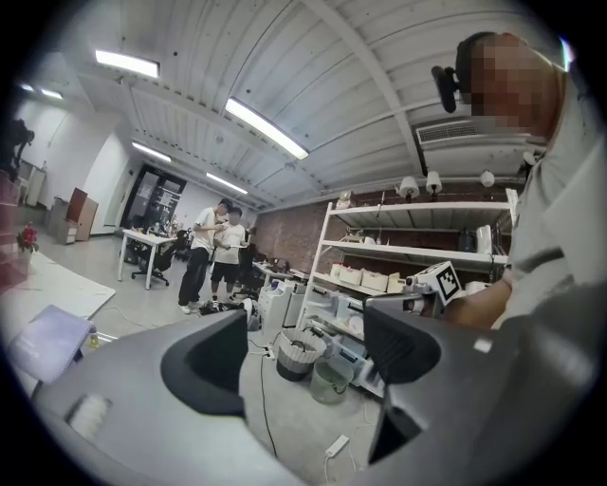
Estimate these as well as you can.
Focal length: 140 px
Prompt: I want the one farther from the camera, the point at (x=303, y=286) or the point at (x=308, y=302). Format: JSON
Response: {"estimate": "point at (x=303, y=286)"}

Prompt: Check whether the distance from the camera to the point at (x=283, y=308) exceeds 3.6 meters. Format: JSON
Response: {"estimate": false}

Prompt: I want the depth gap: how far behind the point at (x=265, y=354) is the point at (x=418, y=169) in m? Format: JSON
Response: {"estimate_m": 0.27}

